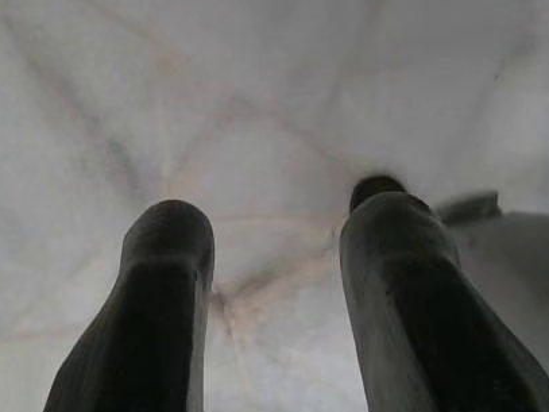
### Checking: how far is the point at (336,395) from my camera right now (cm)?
The distance from the camera to the point at (336,395) is 60 centimetres.

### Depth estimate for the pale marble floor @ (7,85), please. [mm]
The range from the camera to the pale marble floor @ (7,85) is 589 millimetres.

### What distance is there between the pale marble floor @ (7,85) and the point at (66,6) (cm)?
In the real scene, the pale marble floor @ (7,85) and the point at (66,6) are separated by 11 centimetres, point to point.

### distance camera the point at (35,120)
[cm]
The camera is separated from the point at (35,120) by 59 centimetres.

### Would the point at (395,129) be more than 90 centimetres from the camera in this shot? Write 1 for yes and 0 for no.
0

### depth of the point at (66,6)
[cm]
The point at (66,6) appears at a camera distance of 58 centimetres.

